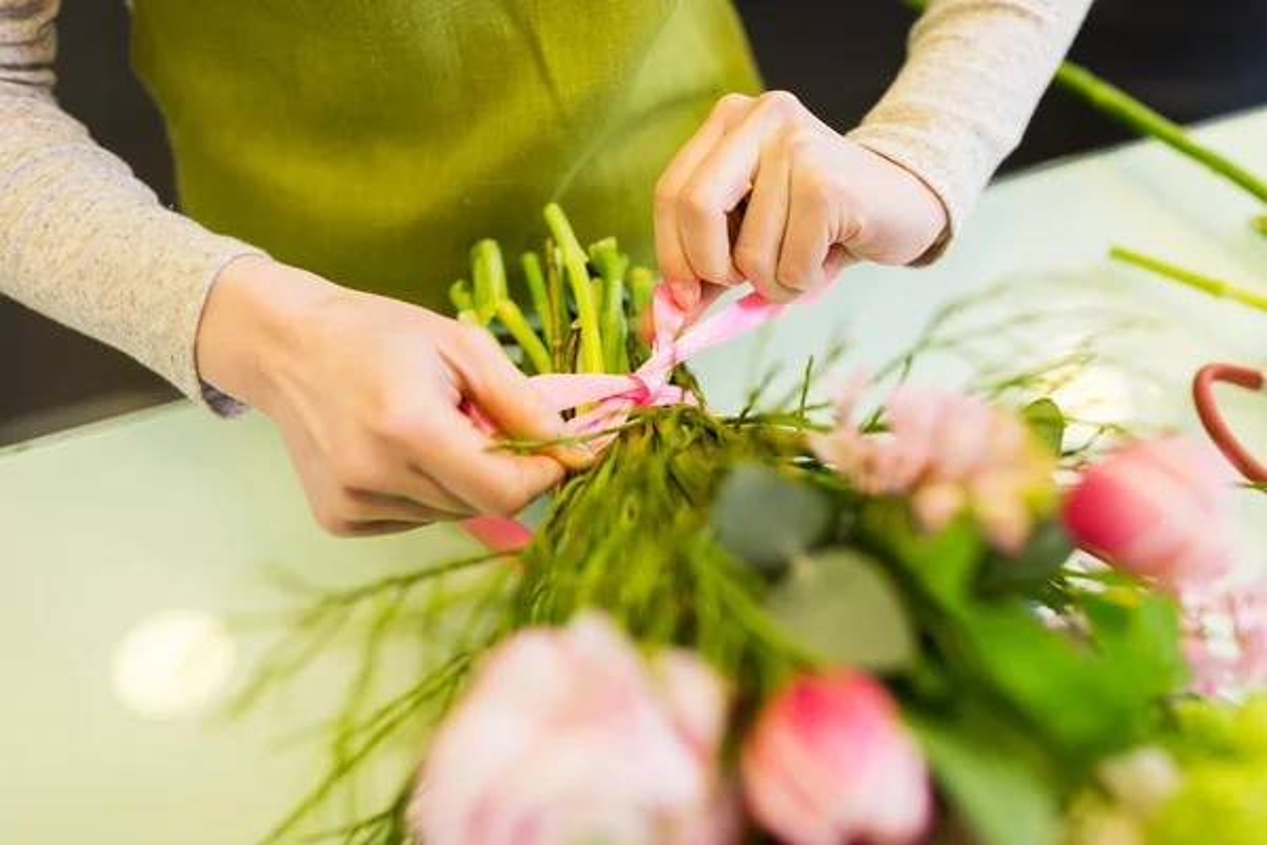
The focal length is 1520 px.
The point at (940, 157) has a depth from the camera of 31in.
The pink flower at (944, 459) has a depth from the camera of 18in.
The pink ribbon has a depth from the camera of 27in.
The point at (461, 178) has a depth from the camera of 33in.
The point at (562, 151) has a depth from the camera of 33in.
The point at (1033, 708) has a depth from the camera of 18in.
